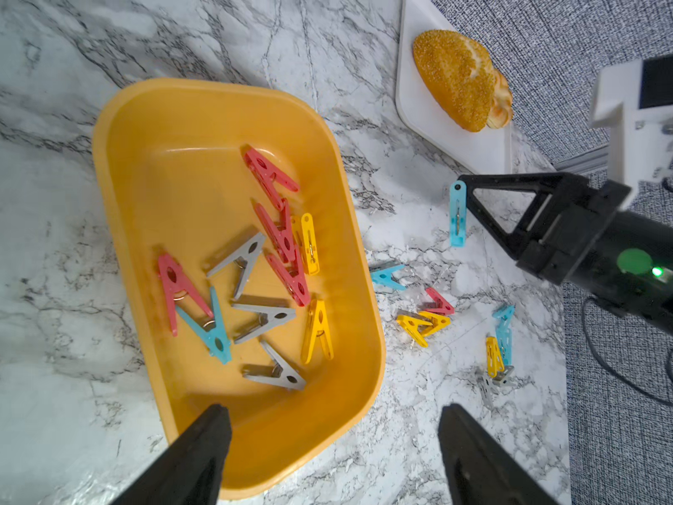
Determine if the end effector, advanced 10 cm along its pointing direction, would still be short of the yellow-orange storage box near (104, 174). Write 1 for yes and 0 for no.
0
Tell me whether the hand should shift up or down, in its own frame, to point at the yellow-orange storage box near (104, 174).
Up.
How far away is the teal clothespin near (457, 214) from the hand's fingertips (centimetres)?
About 21.6 cm.
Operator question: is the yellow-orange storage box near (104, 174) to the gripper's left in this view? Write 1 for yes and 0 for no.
1
